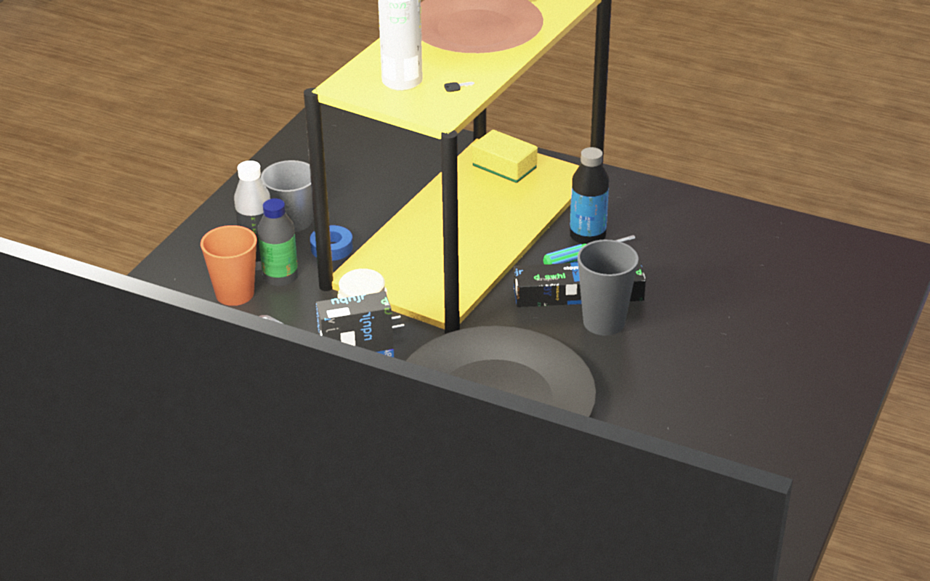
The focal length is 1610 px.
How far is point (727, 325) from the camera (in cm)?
219.4
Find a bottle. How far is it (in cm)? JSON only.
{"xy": [277, 245], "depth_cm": 223.0}
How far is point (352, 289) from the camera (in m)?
2.046
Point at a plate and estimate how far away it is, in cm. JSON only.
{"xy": [479, 25], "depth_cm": 220.8}
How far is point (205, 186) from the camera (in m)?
3.855
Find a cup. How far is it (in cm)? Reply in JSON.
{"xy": [606, 285], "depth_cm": 211.4}
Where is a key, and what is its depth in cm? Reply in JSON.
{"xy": [456, 86], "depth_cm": 207.9}
